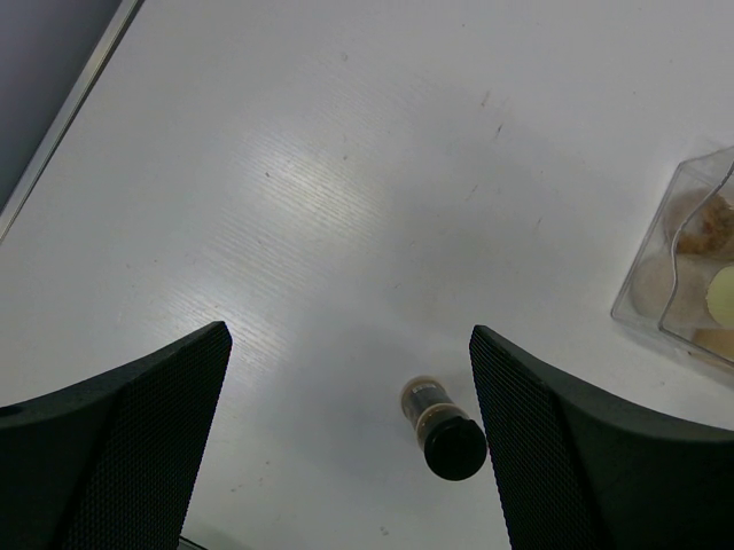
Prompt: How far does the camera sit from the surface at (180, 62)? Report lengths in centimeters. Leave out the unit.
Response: 35.3

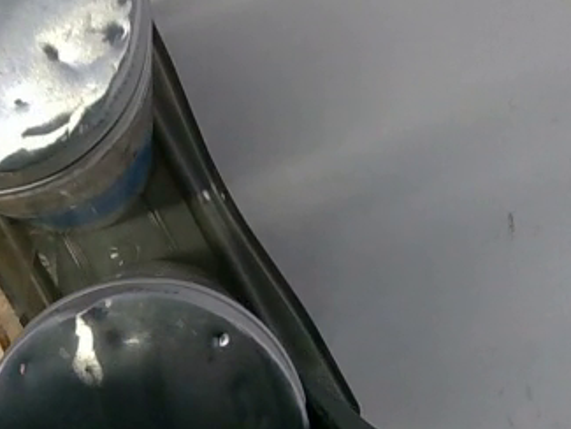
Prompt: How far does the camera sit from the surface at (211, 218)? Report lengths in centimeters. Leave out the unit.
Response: 25.3

